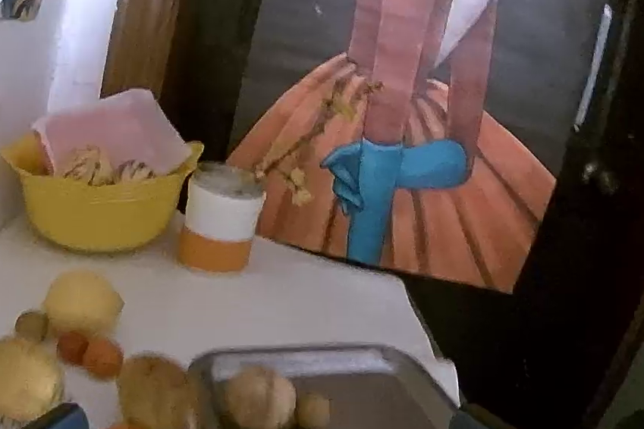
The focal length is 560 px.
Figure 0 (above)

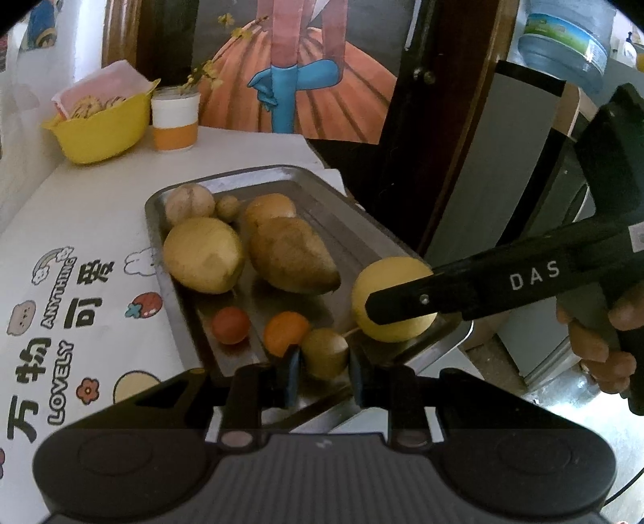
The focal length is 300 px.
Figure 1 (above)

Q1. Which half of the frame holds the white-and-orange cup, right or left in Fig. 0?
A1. Left

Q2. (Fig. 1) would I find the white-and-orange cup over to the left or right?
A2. Left

